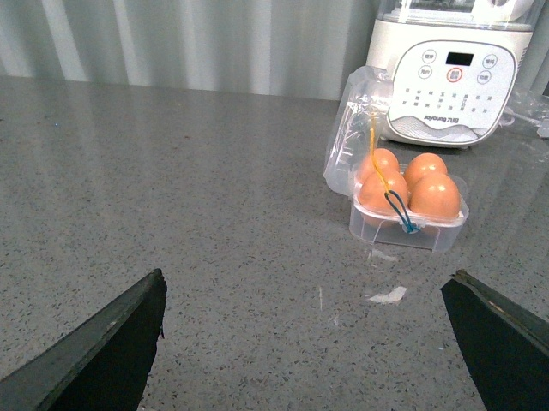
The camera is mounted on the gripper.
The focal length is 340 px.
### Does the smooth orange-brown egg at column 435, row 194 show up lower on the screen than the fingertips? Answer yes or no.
no

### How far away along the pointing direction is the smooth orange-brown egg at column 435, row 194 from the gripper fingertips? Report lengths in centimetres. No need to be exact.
18

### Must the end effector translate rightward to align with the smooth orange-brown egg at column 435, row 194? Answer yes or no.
yes

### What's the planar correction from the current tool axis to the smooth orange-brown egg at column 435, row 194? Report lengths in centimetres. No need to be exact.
right by 13 / down by 6

